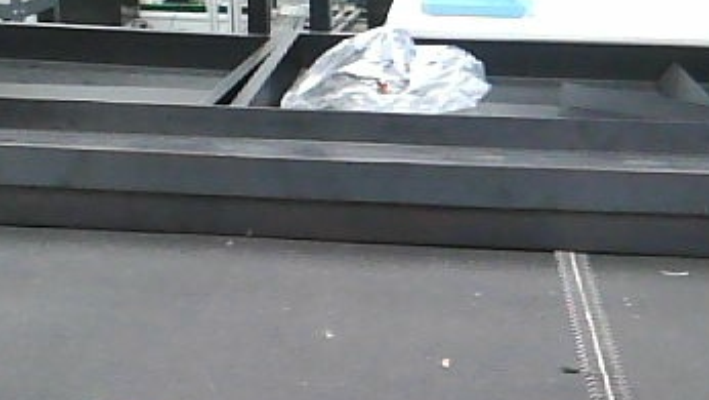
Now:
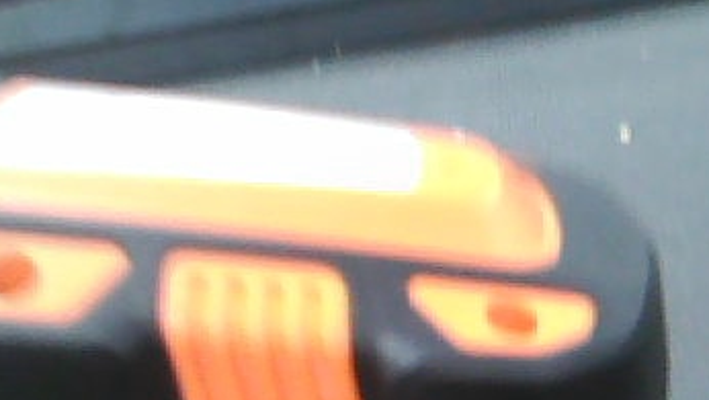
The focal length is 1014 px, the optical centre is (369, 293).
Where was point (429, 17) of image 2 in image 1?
[325, 223]
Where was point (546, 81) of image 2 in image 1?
[401, 301]
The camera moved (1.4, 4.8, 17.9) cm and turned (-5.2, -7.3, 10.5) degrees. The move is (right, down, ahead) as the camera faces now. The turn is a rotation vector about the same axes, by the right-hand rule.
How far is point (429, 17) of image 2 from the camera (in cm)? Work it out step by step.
Same point in image 1: (325, 223)
Lens distortion: small
Corrected for the turn = (325, 223) rotated by (5.2, 7.3, -10.5) degrees = (433, 127)
Disparity in y = 127 − 17 = 110 px
Pixels from centre = 127 − 293 = -166 px
Depth = (focal length × move down − pixels from centre × move ahead) ÷ disparity = (1014 × 4.8 − (-166) × 17.9) ÷ 110 = (4867.2 − (-2971.4)) ÷ 110 = 7838.6 ÷ 110 = 71.3 cm
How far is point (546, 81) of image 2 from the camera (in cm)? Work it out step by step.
Same point in image 1: (401, 301)
Lens distortion: small
Corrected for the turn = (401, 301) rotated by (5.2, 7.3, -10.5) degrees = (524, 191)
Disparity in y = 191 − 81 = 110 px
Pixels from centre = 191 − 293 = -102 px
Depth = (focal length × move down − pixels from centre × move ahead) ÷ disparity = (1014 × 4.8 − (-102) × 17.9) ÷ 110 = (4867.2 − (-1825.8)) ÷ 110 = 6693 ÷ 110 = 60.8 cm
